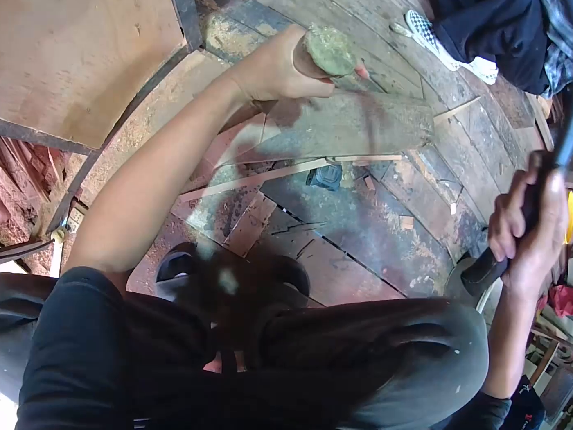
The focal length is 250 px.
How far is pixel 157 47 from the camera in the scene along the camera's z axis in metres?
0.34

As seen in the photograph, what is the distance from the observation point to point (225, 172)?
1.689 ft

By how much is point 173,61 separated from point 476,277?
1.965 feet

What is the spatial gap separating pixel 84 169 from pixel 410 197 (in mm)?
787

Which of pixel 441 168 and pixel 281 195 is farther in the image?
pixel 441 168

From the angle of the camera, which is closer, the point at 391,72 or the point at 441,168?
the point at 391,72

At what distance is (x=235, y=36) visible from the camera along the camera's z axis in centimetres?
48.3

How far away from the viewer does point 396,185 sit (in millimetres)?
614

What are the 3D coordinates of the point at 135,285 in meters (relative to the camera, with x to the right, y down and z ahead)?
(-0.349, 0.168, 0.497)

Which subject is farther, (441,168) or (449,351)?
(441,168)

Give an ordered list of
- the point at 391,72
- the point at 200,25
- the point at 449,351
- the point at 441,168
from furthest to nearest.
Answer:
the point at 441,168 > the point at 391,72 > the point at 200,25 > the point at 449,351

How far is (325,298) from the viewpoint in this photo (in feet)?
1.96

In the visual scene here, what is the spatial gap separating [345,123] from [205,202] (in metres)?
0.33

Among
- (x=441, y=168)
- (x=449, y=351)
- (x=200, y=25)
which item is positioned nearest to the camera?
(x=449, y=351)

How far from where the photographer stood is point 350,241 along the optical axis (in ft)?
1.98

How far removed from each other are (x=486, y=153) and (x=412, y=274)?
565mm

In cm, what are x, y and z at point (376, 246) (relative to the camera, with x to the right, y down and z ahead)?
(23.3, 8.1, 62.1)

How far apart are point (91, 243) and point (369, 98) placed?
55.6cm

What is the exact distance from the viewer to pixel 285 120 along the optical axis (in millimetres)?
452

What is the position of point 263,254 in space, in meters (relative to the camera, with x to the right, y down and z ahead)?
(-0.051, 0.089, 0.560)

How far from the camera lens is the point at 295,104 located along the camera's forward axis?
0.45 m

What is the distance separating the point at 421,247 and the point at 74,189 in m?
0.89

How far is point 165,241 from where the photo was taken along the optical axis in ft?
1.65
